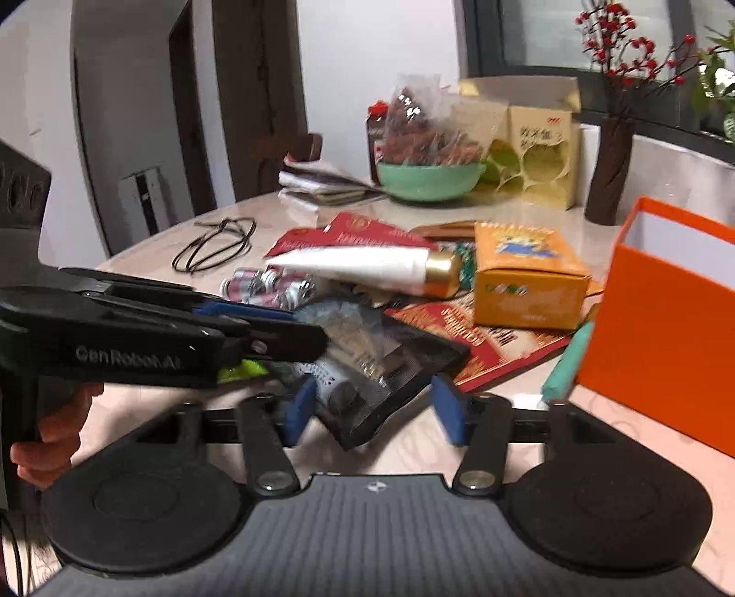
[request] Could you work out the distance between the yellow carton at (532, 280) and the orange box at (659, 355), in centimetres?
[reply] 9.6 cm
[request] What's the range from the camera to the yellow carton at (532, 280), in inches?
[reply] 8.1 in
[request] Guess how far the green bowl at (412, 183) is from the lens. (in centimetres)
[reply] 49.9 cm
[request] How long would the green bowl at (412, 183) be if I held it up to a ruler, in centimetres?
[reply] 15.5 cm
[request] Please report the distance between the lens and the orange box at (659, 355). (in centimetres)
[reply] 13.6 cm
